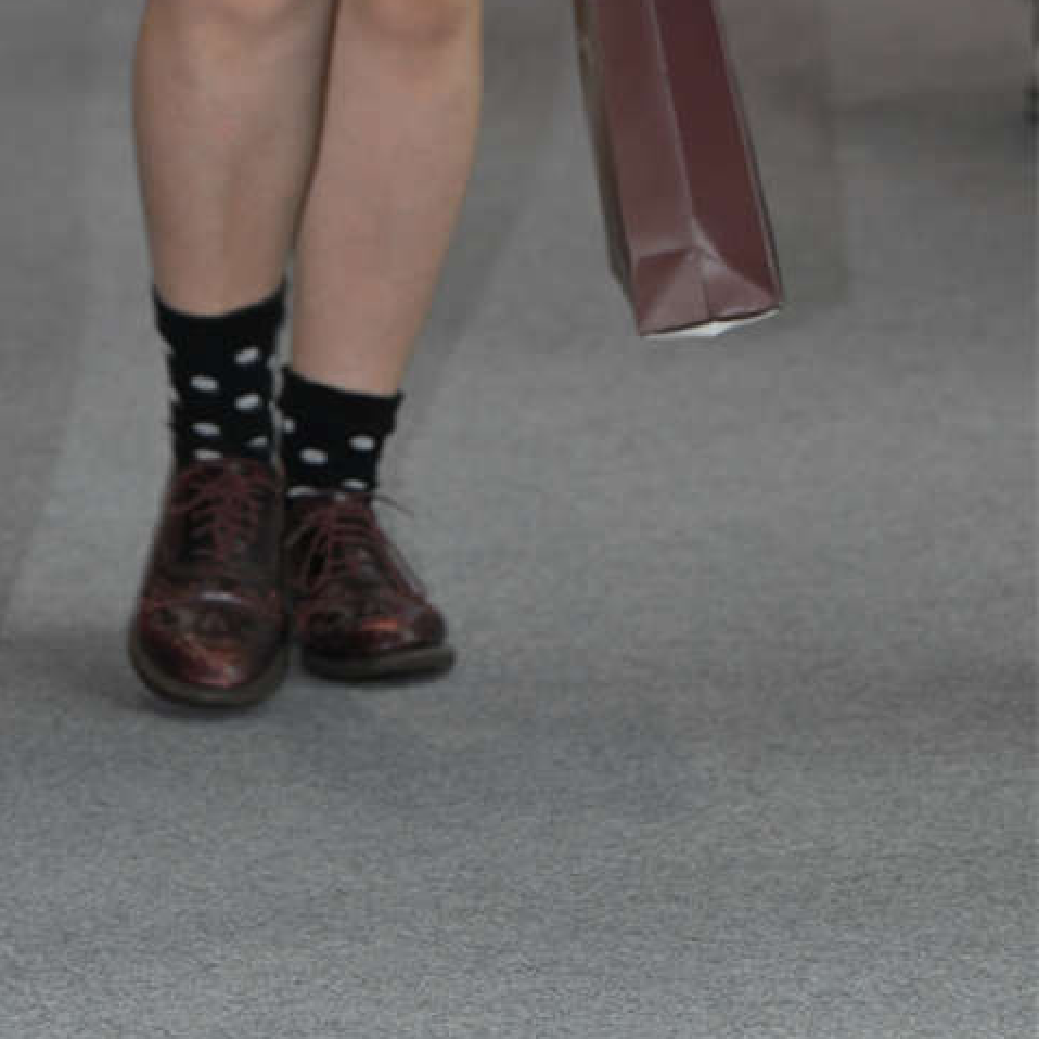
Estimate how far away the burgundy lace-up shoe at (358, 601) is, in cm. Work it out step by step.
Edge pixels: (363, 494), (363, 688)
Real size across the view ≈ 12.4 cm
Apparent size = 688 - 494 = 194 px
Focal length ≈ 10290 px
Depth = focal length * real size / apparent size = 10290 * 12.4 / 194 = 657.7 cm
